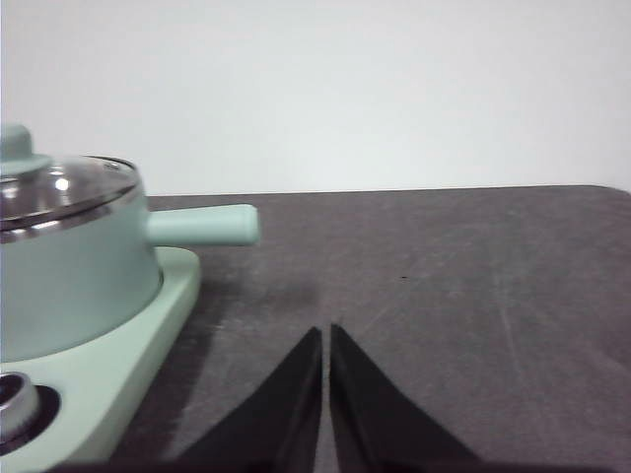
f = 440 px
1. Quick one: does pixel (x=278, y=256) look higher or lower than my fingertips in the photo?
higher
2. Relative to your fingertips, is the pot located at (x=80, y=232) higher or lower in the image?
higher
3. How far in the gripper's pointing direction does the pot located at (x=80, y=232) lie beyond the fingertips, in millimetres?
153 millimetres
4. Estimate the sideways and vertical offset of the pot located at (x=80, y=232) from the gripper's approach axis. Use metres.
left: 0.150 metres, down: 0.026 metres
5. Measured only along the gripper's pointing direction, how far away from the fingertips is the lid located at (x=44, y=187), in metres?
0.185 metres
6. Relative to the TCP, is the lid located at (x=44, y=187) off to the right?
no
